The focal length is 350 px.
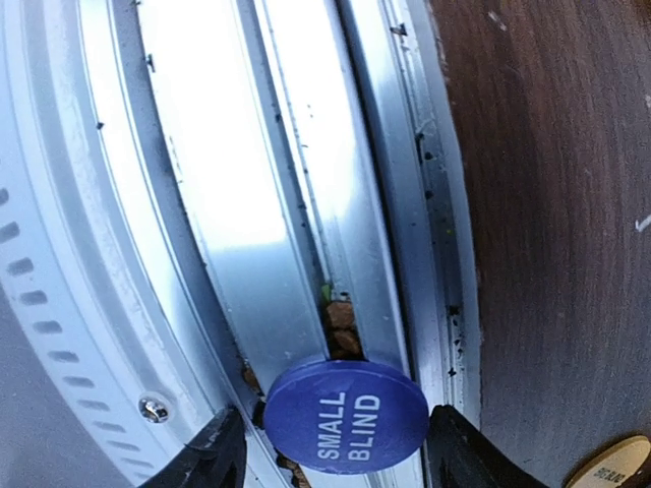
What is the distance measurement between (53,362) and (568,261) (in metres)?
0.162

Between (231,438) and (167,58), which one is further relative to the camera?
(231,438)

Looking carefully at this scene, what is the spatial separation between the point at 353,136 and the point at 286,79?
18 mm

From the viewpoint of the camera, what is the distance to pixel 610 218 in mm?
66

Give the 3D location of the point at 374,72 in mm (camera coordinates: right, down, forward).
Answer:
(9, -33, 63)

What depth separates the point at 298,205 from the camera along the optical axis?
71 millimetres

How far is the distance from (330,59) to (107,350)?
0.318 feet

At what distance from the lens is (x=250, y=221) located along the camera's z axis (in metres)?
0.072

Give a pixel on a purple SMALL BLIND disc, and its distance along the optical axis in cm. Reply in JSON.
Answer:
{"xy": [346, 407], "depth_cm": 7.9}

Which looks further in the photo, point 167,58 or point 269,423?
point 269,423

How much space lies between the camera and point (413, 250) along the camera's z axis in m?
0.075

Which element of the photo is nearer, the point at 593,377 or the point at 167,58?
the point at 167,58

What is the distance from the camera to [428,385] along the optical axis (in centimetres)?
8.6

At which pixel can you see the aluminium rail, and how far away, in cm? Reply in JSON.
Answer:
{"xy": [234, 203], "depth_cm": 7.1}

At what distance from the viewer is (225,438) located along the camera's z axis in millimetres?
78

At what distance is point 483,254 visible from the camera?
0.072 meters

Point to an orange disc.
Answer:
(614, 468)

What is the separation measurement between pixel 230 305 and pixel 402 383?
0.148 ft

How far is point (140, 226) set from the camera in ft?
0.240

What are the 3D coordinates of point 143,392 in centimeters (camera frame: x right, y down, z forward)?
(-5.6, 4.6, 8.7)
